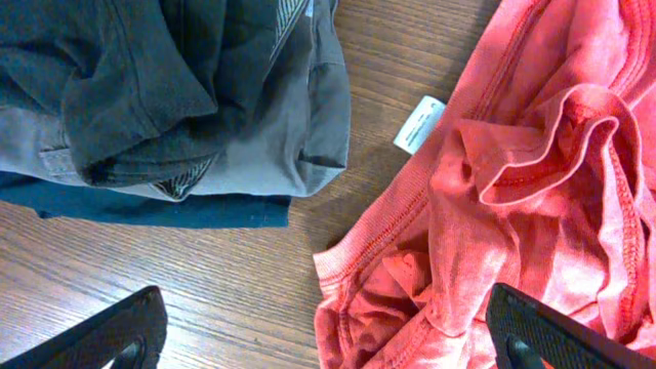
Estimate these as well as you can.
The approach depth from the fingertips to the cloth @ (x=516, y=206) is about 0.060 m.
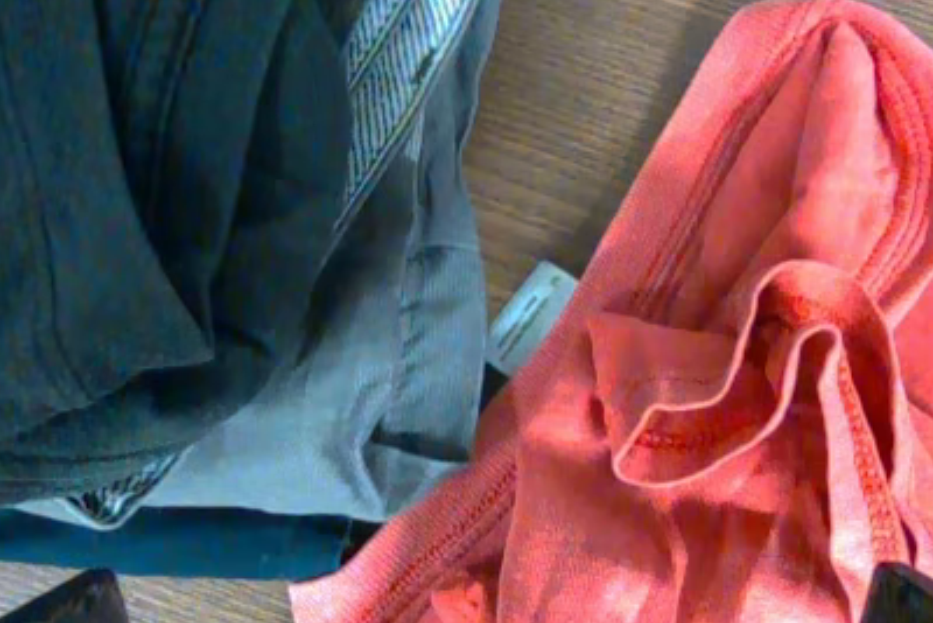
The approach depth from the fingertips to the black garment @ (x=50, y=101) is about 0.081 m.
